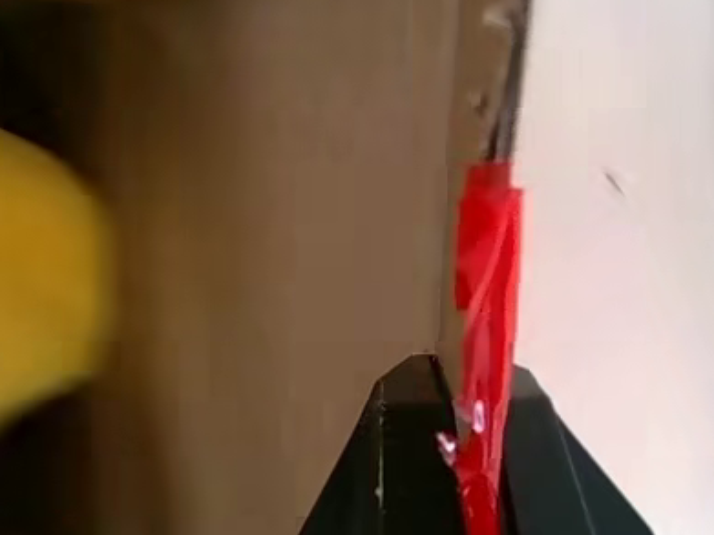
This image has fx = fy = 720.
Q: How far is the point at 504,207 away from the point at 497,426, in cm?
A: It's about 2.1 cm.
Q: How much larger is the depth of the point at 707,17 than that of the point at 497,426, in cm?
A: Something like 11.2 cm.
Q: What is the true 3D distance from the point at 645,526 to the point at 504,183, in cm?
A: My estimate is 3.5 cm.
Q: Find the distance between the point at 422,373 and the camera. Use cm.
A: Roughly 7.9 cm.
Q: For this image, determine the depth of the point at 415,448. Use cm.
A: I'd say 6.8 cm.
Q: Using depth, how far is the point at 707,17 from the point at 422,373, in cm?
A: 14.9 cm
